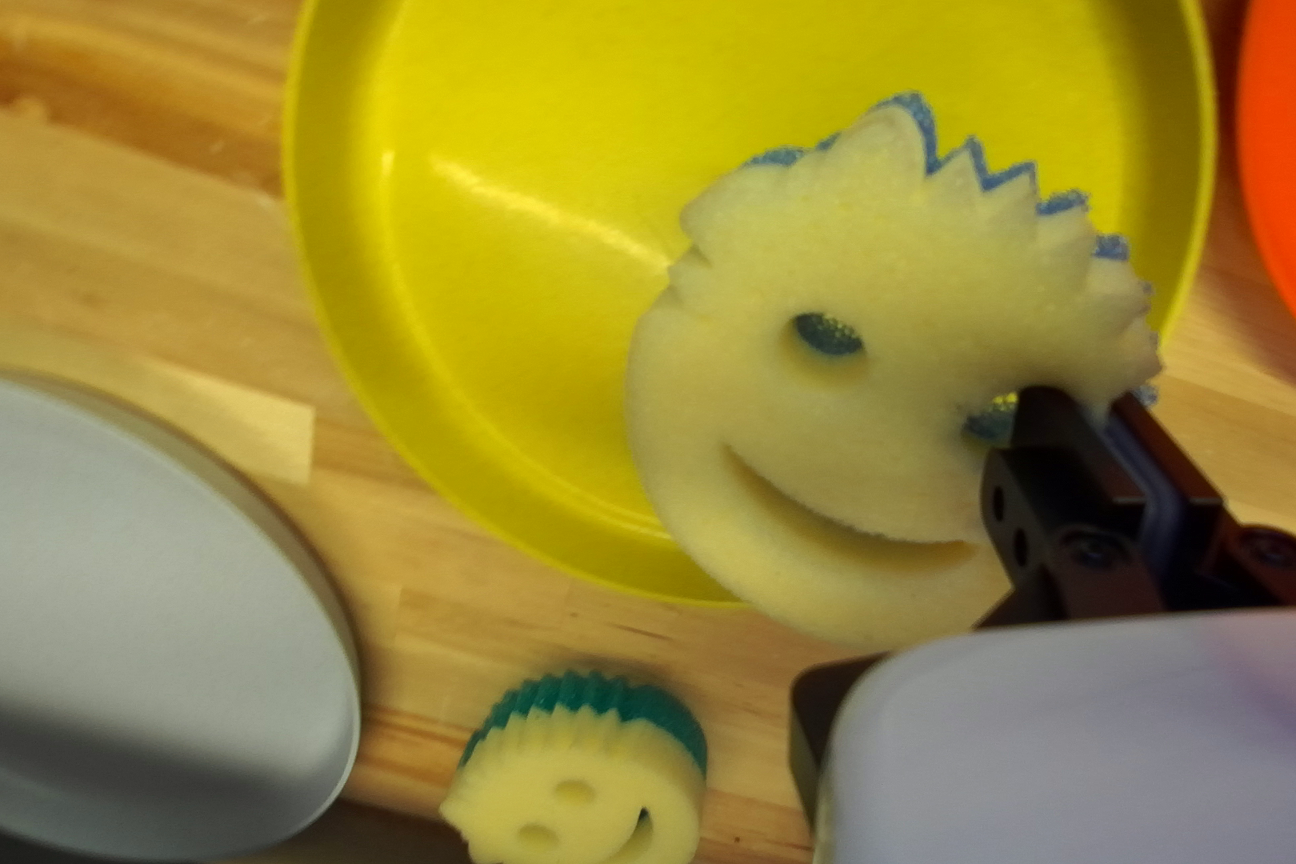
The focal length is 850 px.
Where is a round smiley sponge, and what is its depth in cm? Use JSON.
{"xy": [578, 781], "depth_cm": 33.5}
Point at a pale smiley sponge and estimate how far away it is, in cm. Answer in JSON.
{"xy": [893, 289], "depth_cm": 13.9}
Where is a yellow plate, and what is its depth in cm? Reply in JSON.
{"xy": [514, 130], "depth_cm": 24.5}
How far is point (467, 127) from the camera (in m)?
0.24
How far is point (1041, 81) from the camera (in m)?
0.23
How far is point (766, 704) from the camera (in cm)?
35.7
